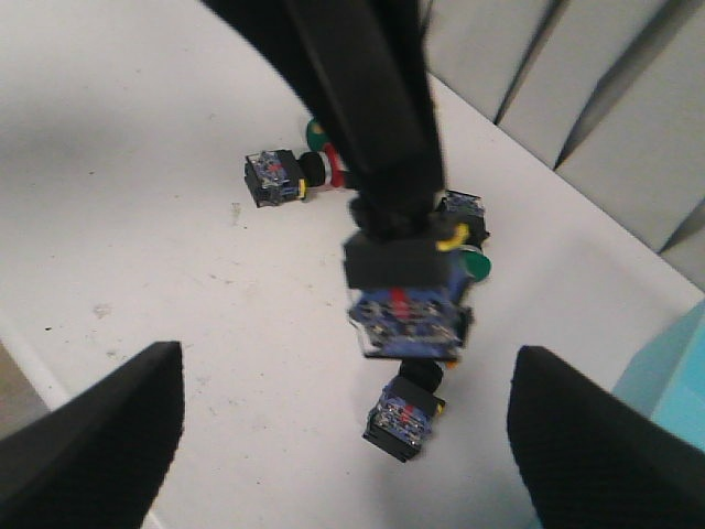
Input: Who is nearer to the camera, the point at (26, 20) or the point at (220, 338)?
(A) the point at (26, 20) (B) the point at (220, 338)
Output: B
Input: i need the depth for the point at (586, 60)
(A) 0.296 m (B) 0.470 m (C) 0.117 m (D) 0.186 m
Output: B
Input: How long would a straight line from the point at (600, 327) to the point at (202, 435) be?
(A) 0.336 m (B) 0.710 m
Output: A
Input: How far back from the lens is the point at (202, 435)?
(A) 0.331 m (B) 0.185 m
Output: A
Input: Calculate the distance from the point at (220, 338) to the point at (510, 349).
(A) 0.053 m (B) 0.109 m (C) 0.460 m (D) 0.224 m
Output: D
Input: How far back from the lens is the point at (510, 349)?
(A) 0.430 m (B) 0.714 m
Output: A
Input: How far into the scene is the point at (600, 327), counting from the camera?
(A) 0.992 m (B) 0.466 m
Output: B
